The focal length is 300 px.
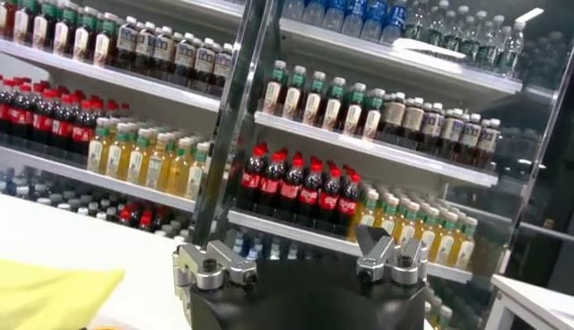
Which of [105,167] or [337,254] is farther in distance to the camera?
[337,254]

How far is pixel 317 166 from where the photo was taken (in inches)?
41.38

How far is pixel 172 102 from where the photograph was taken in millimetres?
1323

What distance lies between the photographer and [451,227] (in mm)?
1043

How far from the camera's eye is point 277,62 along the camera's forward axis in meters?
1.018

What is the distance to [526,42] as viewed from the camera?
3.414 ft

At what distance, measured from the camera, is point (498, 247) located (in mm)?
962

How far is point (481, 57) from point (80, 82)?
1646 millimetres

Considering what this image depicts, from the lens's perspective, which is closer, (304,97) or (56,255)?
(56,255)

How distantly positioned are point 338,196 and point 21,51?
1.190m

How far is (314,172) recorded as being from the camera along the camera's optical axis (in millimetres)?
1056

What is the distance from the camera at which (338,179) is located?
104.9 centimetres

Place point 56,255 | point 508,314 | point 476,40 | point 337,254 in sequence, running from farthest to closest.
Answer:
point 337,254, point 476,40, point 508,314, point 56,255

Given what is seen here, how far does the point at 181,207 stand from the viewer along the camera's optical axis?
3.357ft

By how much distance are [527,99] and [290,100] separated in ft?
2.710

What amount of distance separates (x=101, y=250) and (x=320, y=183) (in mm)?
735

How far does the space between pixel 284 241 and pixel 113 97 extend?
0.996m

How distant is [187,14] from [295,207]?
868 millimetres

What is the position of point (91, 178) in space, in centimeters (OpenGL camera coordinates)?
(-68.2, -3.2, -101.5)

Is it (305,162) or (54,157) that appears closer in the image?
(54,157)

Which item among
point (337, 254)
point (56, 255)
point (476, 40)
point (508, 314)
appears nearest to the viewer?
point (56, 255)

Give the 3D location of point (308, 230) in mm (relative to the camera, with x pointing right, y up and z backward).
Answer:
(65, -217, -1036)

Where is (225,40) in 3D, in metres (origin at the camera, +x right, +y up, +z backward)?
(-0.281, 0.555, -1.287)
